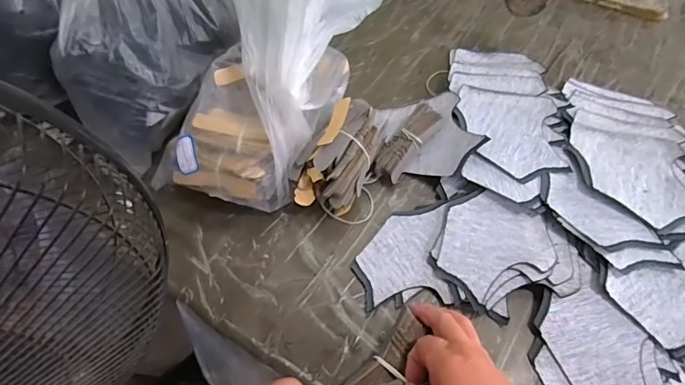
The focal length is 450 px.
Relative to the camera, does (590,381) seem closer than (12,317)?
No

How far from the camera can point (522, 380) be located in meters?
0.384

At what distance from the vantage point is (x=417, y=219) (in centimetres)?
46.4

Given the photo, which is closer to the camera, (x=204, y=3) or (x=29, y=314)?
(x=29, y=314)

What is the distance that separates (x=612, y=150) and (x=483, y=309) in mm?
214

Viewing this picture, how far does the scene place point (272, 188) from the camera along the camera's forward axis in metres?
0.447

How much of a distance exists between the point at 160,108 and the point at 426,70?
1.090ft

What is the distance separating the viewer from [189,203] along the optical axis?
1.576 feet

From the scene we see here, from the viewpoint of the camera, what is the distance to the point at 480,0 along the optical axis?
656 mm

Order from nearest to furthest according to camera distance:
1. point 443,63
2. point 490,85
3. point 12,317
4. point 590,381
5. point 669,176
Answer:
point 12,317
point 590,381
point 669,176
point 490,85
point 443,63

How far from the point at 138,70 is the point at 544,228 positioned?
0.424 m

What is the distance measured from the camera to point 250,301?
0.426 m

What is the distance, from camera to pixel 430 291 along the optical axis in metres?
0.426

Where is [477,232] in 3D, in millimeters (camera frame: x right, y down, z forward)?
(134, 40, 441)

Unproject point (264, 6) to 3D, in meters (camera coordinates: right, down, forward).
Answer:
(-0.071, -0.168, 0.403)

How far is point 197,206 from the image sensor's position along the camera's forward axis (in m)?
0.480

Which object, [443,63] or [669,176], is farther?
[443,63]

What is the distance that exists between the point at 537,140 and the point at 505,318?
0.616 ft

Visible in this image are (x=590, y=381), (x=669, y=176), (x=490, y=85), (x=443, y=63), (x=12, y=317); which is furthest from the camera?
(x=443, y=63)

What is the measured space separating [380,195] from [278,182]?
0.115 m

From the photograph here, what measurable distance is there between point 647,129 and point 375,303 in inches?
13.50

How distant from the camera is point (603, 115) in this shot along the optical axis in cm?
49.8

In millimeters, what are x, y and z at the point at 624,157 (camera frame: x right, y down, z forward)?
(283, -35, 448)
